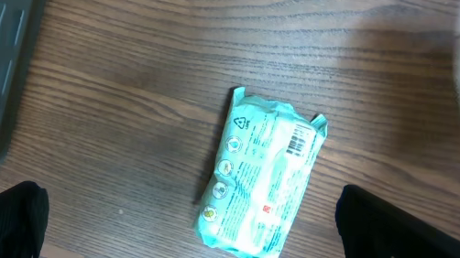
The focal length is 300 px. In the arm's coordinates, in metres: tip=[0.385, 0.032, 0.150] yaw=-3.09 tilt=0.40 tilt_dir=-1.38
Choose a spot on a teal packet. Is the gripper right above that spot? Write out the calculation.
Teal packet: pixel (271, 143)
Where the gripper would land: (197, 123)
Offset right in the picture: about 0.057 m
Offset up in the picture: about -0.010 m
Picture right, in the arm's axes = (cos(yaw), sin(yaw)) = (cos(-3.09), sin(-3.09)) = (-0.999, -0.052)
Picture up, in the arm's axes = (-sin(yaw), cos(yaw)) = (0.052, -0.999)
Move = offset right * picture right + offset up * picture up = 0.057 * (-0.999, -0.052) + (-0.010) * (0.052, -0.999) = (-0.057, 0.007) m
New position = tip + move = (0.385, 0.032) + (-0.057, 0.007) = (0.328, 0.039) m
Distance to move = sqrt((-0.057)^2 + 0.007^2) = 0.057 m
Lined up (within 0.02 m)? 0.057 >= 0.02, so no
